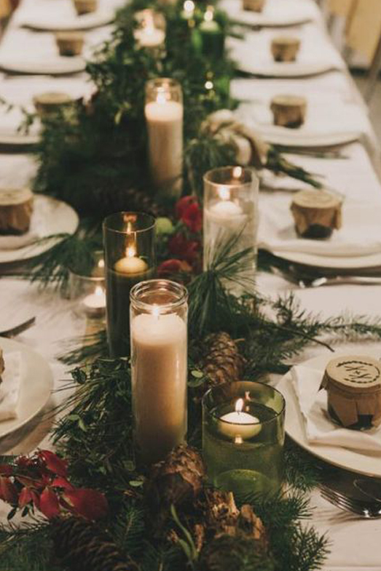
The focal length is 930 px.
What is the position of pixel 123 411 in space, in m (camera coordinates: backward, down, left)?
(-1.01, 0.14, 0.07)

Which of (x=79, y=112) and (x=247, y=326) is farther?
(x=79, y=112)

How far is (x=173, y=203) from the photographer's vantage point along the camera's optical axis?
1.58m

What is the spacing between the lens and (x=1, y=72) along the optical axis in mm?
2443

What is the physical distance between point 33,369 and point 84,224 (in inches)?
19.2

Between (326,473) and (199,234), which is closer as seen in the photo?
(326,473)

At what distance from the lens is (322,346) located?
4.04 ft

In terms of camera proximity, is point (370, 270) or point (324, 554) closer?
point (324, 554)

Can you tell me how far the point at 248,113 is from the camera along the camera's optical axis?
2.04 metres

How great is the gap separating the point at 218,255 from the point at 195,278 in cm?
7

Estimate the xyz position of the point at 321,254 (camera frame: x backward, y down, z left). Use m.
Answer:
(-1.45, -0.05, -0.20)

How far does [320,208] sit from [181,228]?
0.74ft

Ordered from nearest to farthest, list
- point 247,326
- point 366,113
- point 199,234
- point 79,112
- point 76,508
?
point 76,508 → point 247,326 → point 199,234 → point 79,112 → point 366,113

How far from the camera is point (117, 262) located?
3.63 ft

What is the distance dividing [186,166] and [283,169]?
0.22 meters

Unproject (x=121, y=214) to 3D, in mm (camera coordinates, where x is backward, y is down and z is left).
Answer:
(-1115, -85, 83)

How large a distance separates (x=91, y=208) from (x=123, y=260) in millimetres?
529

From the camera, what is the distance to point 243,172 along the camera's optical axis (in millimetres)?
1310

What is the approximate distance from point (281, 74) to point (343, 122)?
0.36 m

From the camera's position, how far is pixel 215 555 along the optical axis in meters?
0.74

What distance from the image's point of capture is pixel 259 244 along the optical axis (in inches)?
56.7

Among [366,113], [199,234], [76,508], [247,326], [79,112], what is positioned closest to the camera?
[76,508]

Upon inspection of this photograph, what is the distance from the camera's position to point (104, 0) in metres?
3.07
